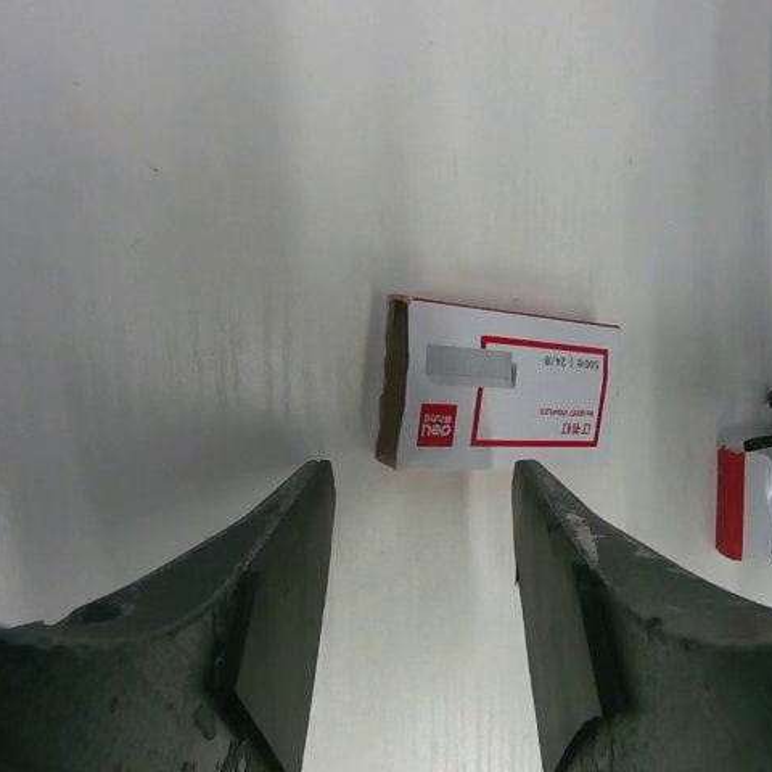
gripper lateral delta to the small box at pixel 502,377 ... right 2 cm
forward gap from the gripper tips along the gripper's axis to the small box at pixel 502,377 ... 3 cm
